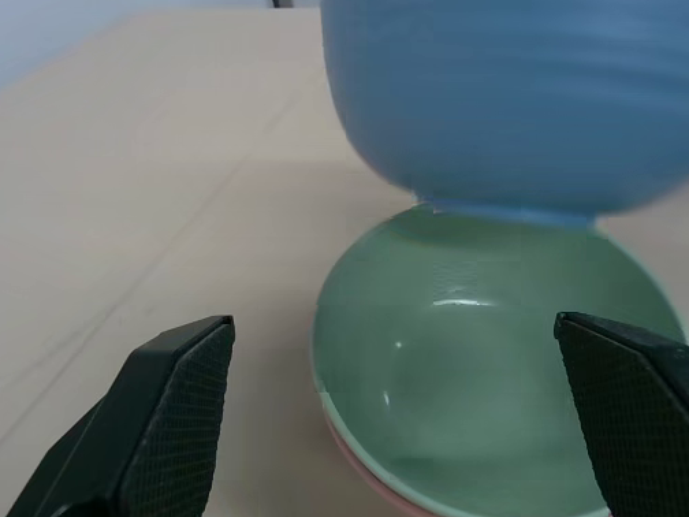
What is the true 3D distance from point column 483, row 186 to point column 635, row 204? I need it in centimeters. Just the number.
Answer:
4.7
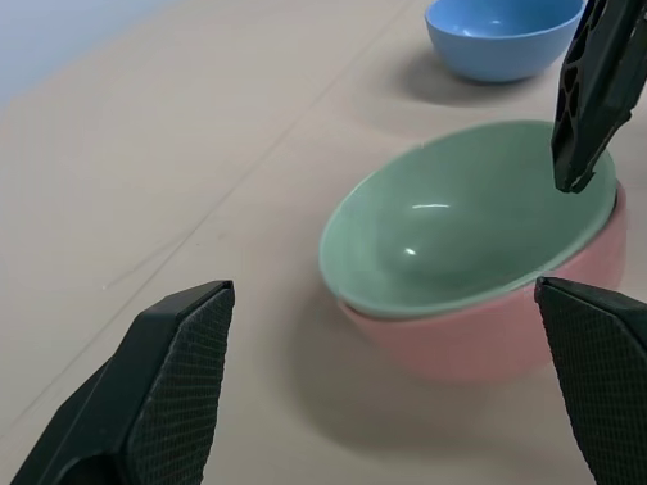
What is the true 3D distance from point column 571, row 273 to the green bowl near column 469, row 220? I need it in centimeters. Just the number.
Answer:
10.8
